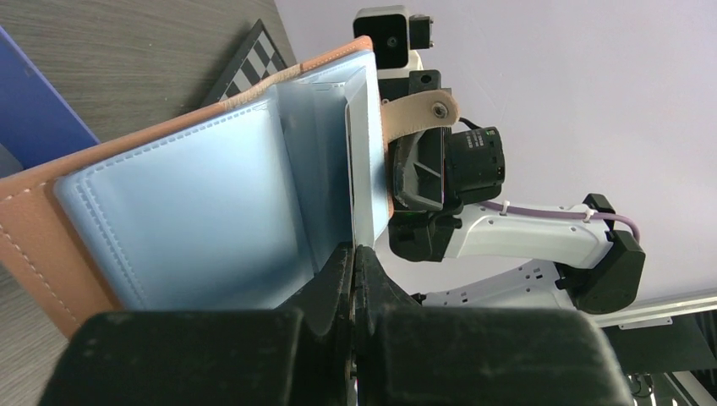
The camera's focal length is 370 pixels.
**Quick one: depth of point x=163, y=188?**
The depth is 3.7 in.

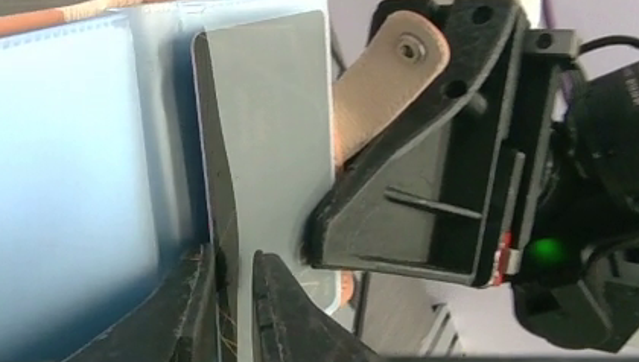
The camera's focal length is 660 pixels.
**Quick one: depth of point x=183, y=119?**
The depth is 5.5 in.

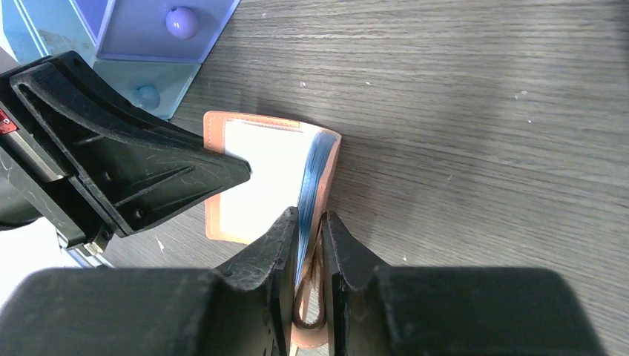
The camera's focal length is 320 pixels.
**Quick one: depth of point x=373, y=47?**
The depth is 6.6 in.

